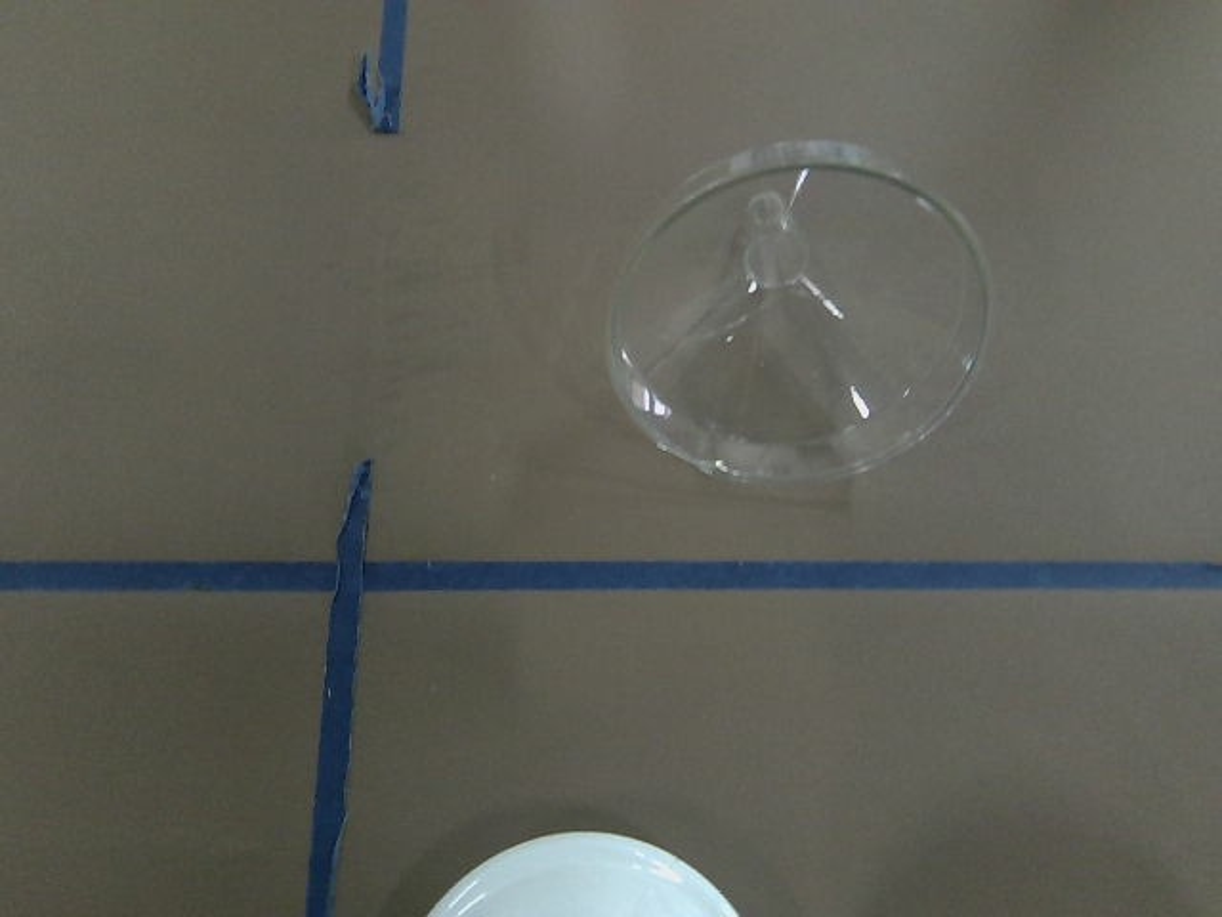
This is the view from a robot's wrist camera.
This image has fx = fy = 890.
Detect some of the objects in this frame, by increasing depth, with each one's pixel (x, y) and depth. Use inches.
- blue tape: [14, 575]; 11.0 in
- blue tape: [342, 644]; 11.0 in
- clear glass funnel: [797, 310]; 13.0 in
- blue tape: [382, 94]; 13.8 in

